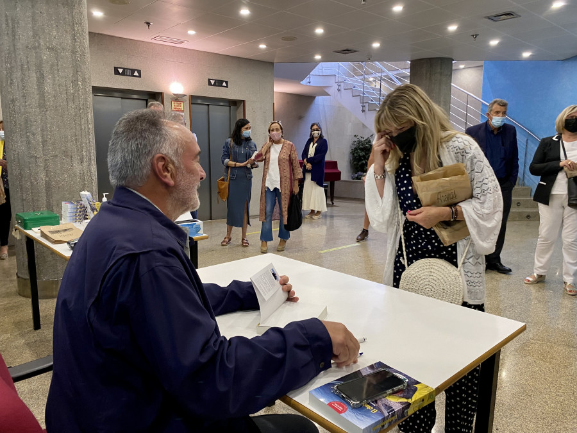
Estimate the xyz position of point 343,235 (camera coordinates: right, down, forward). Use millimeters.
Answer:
(898, 305, 6832)

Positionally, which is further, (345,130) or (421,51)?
(345,130)

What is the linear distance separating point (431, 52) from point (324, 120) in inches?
219

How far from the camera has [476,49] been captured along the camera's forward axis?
26.7 feet

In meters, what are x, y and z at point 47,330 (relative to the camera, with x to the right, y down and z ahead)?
(-1.86, 0.88, 3.22)

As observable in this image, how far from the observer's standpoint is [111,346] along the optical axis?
844mm

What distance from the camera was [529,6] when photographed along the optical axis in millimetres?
5629

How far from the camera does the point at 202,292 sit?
101 centimetres

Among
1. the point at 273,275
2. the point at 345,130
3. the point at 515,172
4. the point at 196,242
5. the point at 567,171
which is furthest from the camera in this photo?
the point at 345,130

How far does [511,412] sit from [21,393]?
107 inches

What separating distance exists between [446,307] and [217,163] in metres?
7.33

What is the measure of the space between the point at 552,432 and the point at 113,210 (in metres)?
2.26

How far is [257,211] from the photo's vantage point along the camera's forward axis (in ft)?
29.6

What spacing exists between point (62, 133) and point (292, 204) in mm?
2792

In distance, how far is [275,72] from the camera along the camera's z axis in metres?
10.2

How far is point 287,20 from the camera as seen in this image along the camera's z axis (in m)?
6.01

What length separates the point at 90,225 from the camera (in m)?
0.97

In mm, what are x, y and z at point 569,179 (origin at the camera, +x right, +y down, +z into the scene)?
(2585, -336, 3836)

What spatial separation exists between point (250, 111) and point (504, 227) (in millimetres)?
5554

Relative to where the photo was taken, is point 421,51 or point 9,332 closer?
point 9,332

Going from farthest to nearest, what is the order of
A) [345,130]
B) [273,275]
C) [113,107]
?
[345,130] → [113,107] → [273,275]

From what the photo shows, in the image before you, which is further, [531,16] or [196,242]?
[531,16]

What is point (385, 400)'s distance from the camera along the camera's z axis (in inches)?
37.2
